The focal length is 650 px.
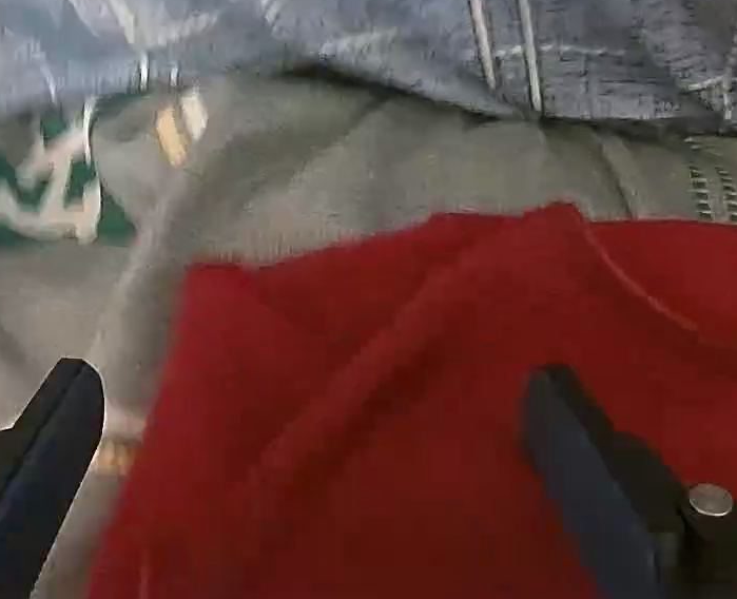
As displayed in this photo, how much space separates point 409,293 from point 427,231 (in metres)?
0.018

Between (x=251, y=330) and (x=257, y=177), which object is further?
(x=257, y=177)

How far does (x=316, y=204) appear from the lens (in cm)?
19.3

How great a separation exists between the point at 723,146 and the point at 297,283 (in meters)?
0.143

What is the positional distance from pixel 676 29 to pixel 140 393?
0.592ft

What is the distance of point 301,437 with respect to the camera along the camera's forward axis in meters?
0.137

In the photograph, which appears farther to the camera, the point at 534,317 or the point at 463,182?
the point at 463,182

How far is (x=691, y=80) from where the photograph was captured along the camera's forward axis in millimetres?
171

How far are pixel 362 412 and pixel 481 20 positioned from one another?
4.52 inches

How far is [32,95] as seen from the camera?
24.8 centimetres

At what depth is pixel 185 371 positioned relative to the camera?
14.9cm

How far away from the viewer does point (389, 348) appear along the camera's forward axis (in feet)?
0.482

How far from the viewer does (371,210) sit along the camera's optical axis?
0.635ft

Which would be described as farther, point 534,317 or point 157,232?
point 157,232

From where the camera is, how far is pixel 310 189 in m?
0.195

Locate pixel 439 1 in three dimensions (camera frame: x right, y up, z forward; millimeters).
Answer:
(22, 84, 172)

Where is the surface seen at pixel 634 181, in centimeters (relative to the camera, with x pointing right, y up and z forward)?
(8.5, 3.4, 19.3)
